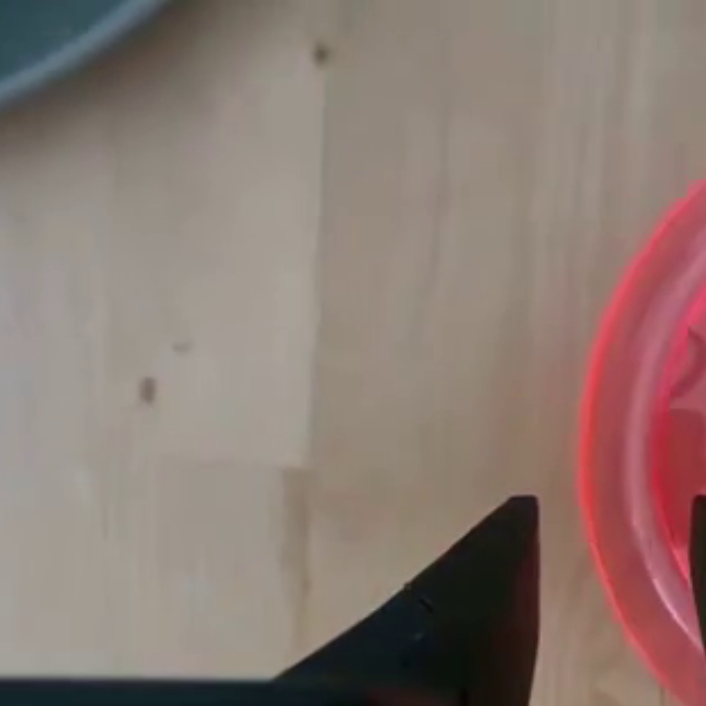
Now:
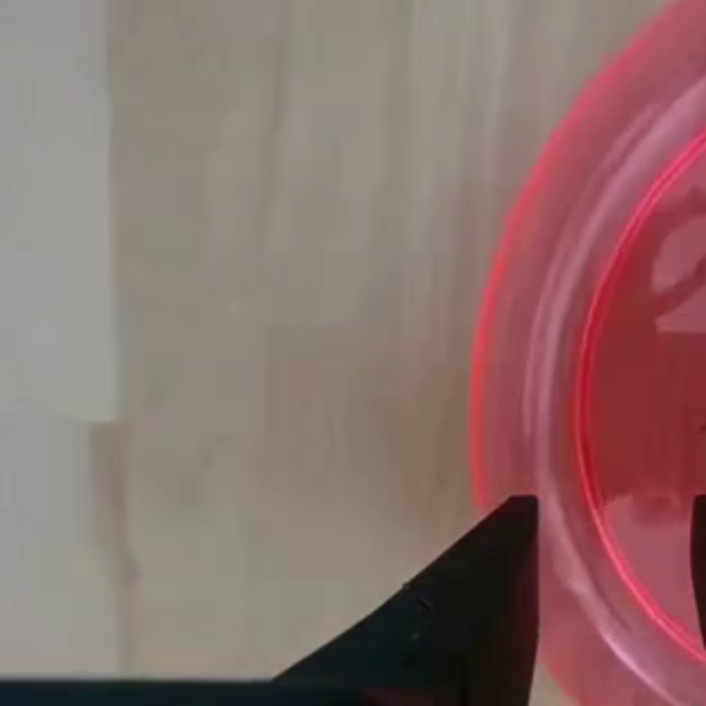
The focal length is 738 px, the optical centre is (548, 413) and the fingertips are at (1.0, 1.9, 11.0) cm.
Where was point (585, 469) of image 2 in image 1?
[659, 495]
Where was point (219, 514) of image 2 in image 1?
[377, 539]
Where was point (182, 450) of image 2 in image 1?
[352, 489]
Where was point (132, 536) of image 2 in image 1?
[311, 558]
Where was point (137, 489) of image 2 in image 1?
[317, 519]
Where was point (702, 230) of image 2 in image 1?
out of view
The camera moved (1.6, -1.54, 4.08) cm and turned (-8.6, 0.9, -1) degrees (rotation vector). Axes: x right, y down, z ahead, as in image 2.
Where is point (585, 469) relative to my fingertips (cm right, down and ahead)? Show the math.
Match in image 1: (659, 495)
Lens distortion: small
With the camera's turn undone = (659, 495) rotated by (8.6, -0.9, 1) degrees = (646, 386)
Shift in y = 386 - 469 = -83 px
Pixels from centre = 386 - 413 = -27 px
Depth = (focal length × move down - pixels from centre × move ahead) / shift = (738 × (-1.54) - (-27) × 4.08) / (-83) = (-1136.52 - (-110.16)) / (-83) = -1026.36 / (-83) = 12.4 cm
Right of the camera = (x - centre x) × depth / focal length = (585 - 548) × 12.4 / 738 = 0.6 cm
Down from the camera = (y - centre y) × depth / focal length = (469 - 413) × 12.4 / 738 = 0.9 cm
From the fingertips = (right, down, depth) - fingertips = (0.6, 0.9, 12.4) - (1.0, 1.9, 11.0) = (-0.4, -1.0, 1.4) cm
Is that point where the fingertips would close? no
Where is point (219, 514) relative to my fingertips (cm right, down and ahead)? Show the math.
Match in image 1: (377, 539)
Lens distortion: small
With the camera's turn undone = (377, 539) rotated by (8.6, -0.9, 1) degrees = (366, 424)
Shift in x = 366 - 219 = 147 px
Pixels from centre = 366 - 548 = -182 px
Depth = (focal length × move right - pixels from centre × move ahead) / shift = (738 × 1.6 - (-182) × 4.08) / 147 = (1180.8 - (-742.56)) / 147 = 1923.36 / 147 = 13.1 cm
Right of the camera = (x - centre x) × depth / focal length = (219 - 548) × 13.1 / 738 = -5.8 cm
Down from the camera = (y - centre y) × depth / focal length = (514 - 413) × 13.1 / 738 = 1.8 cm
From the fingertips = (right, down, depth) - fingertips = (-5.8, 1.8, 13.1) - (1.0, 1.9, 11.0) = (-6.8, -0.1, 2.1) cm
Is that point where the fingertips would close? no
